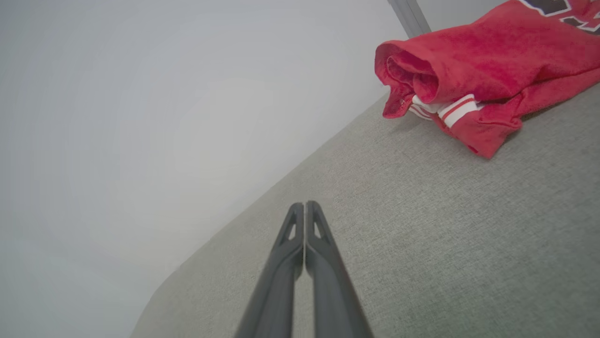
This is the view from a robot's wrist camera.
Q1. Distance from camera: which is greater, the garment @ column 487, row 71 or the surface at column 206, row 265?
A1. surface at column 206, row 265

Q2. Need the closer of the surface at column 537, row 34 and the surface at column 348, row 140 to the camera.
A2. surface at column 537, row 34

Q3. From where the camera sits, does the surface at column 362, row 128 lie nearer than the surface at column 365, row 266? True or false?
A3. false

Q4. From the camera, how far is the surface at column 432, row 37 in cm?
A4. 21.5

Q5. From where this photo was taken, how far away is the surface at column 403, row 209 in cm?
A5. 21.3

